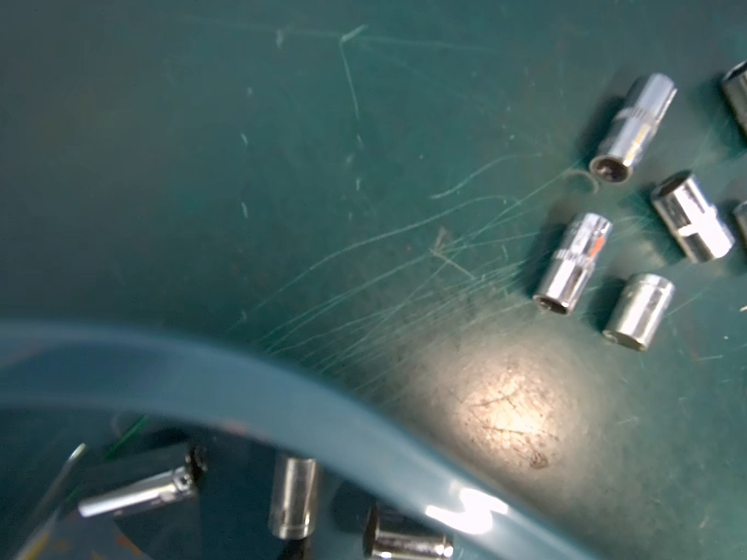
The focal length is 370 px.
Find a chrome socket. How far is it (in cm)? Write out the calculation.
Location: (634, 126)
Endpoints: (614, 117), (652, 138)
Apparent span = √((652 − 614)² + (138 − 117)²) = 43 px
Physical span ≈ 1.2 cm
Distance = focal length × physical span / apparent span = 370 × 1.2 / 43 = 10.3 cm
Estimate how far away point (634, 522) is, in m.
0.125
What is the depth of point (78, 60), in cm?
7.6
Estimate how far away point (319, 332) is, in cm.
9.3
